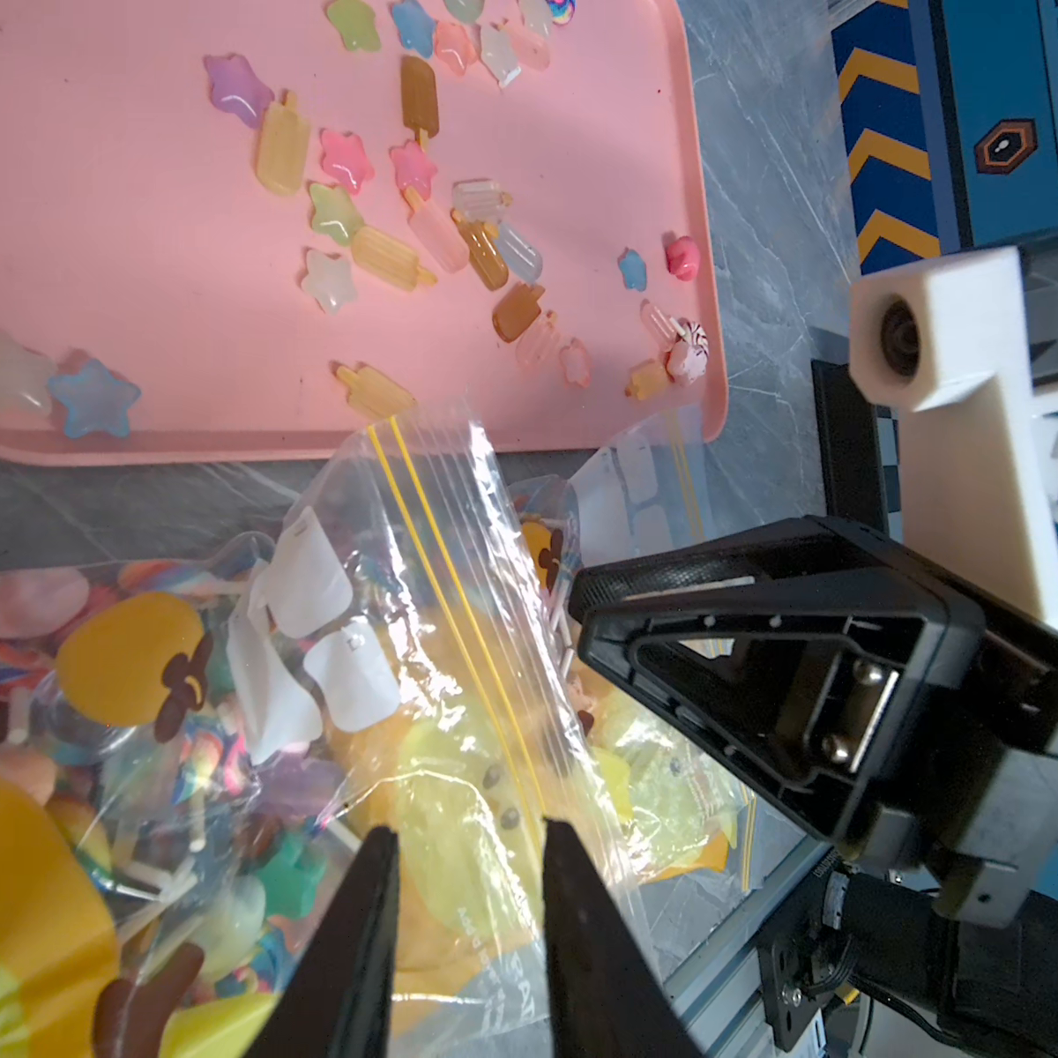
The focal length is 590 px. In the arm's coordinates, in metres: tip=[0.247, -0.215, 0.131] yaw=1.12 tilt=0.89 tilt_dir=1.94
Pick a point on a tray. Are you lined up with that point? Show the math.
Tray: pixel (14, 228)
Where the gripper would land if lowered straight down: (289, 763)
Error right in the image ≈ -0.064 m
Error up in the image ≈ 0.130 m
Image right, in the arm's axes = (cos(yaw), sin(yaw)) = (cos(1.12), sin(1.12)) = (0.436, 0.900)
Image up, in the arm's axes = (-sin(yaw), cos(yaw)) = (-0.900, 0.436)
Move = error right × image right + error up × image up = -0.064 × (0.436, 0.900) + 0.130 × (-0.900, 0.436) = (-0.145, -0.001) m
Target = tip + move = (0.247, -0.215) + (-0.145, -0.001) = (0.102, -0.216) m
Distance to move = √((-0.145)² + (-0.001)²) = 0.145 m
Lined up (within 0.02 m)? 0.145 ≥ 0.02, so no
